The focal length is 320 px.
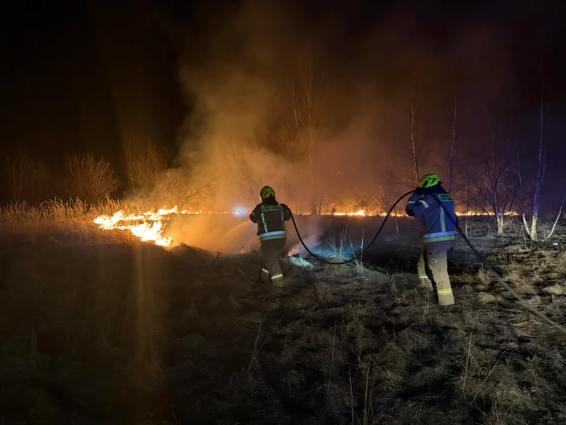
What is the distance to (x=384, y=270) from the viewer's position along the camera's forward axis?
22.3 ft

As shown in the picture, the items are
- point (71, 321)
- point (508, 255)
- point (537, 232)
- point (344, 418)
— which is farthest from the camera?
point (537, 232)

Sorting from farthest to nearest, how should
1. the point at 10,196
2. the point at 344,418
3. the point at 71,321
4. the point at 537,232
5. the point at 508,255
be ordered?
the point at 10,196, the point at 537,232, the point at 508,255, the point at 71,321, the point at 344,418

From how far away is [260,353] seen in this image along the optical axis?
3.32 m

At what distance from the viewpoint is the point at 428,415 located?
2320 millimetres

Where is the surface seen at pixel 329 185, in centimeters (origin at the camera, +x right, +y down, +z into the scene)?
(267, -158, 1839)

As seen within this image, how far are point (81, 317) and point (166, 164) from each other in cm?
1886

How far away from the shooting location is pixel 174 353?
11.1ft

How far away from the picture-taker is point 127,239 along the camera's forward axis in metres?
8.18

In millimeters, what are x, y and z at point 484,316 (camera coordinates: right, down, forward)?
(2447, 1254, 3867)

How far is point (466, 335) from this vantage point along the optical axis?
3.39 metres

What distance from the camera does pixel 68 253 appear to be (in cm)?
596

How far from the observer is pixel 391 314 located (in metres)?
4.15

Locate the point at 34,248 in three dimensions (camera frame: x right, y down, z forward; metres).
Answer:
(-4.41, 0.64, 5.66)

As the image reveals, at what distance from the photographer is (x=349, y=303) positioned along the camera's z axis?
4.55 meters

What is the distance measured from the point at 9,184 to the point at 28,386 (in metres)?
22.8

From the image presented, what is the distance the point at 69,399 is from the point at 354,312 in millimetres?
3079

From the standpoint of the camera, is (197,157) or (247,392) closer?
(247,392)

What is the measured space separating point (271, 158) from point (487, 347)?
50.1ft

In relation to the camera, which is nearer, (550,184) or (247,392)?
(247,392)

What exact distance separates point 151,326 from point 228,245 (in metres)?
8.67

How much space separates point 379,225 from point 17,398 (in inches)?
435

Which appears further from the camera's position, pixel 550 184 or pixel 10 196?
pixel 10 196
